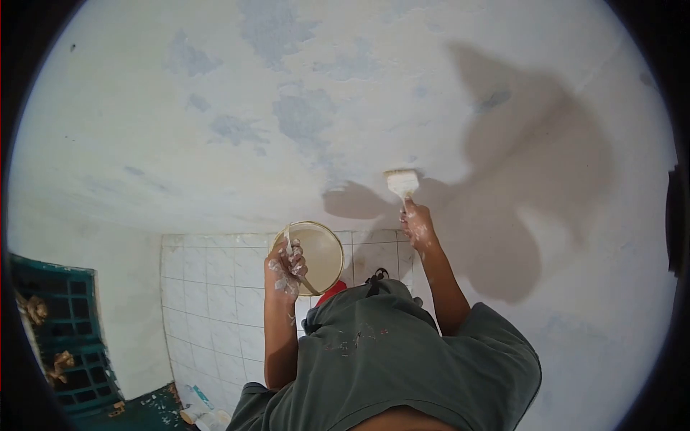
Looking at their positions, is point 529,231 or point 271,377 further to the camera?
point 529,231

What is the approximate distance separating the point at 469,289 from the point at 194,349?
7.125ft

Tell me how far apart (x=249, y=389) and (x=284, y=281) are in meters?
0.20

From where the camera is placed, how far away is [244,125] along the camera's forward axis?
321 millimetres

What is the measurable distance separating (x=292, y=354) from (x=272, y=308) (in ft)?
0.34

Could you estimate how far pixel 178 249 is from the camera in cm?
164.0

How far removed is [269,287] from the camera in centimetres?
34.1

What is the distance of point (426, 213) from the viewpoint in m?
0.45

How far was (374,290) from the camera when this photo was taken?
481mm

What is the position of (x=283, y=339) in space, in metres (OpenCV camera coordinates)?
(-0.113, 0.213, 0.345)

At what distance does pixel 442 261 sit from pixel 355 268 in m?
1.11

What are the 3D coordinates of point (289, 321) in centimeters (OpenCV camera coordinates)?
(-10.1, 17.8, 35.4)

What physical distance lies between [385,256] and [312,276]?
844mm

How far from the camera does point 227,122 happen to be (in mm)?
301

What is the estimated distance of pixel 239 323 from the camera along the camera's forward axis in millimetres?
1465

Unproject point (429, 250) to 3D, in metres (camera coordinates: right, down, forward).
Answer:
(0.163, 0.060, 0.413)

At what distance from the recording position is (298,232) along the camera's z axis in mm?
668

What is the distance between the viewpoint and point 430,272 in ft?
1.39

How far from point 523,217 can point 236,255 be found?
175.0cm
